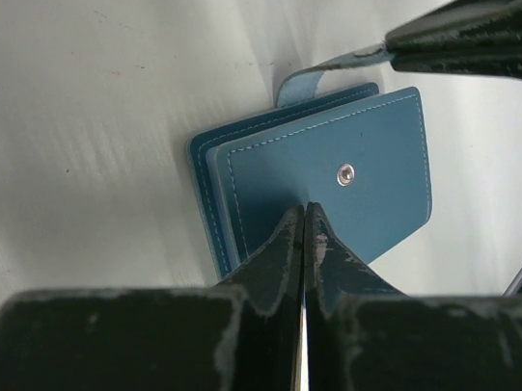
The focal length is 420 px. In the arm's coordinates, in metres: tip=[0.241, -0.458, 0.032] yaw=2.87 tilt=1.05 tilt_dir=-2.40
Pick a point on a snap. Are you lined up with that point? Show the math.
Snap: pixel (343, 176)
Going straight down, the gripper lands at: (263, 205)
Offset right in the picture: about 0.021 m
Offset up in the picture: about 0.011 m
Picture right, in the arm's axes = (cos(yaw), sin(yaw)) = (cos(2.87), sin(2.87)) = (-0.963, 0.268)
Picture up, in the arm's axes = (-sin(yaw), cos(yaw)) = (-0.268, -0.963)
Move = offset right * picture right + offset up * picture up = 0.021 * (-0.963, 0.268) + 0.011 * (-0.268, -0.963) = (-0.023, -0.005) m
Target = tip + move = (0.241, -0.458) + (-0.023, -0.005) = (0.218, -0.463) m
Distance to move = sqrt((-0.023)^2 + (-0.005)^2) = 0.024 m
Lined up (within 0.02 m)? 0.024 >= 0.02, so no
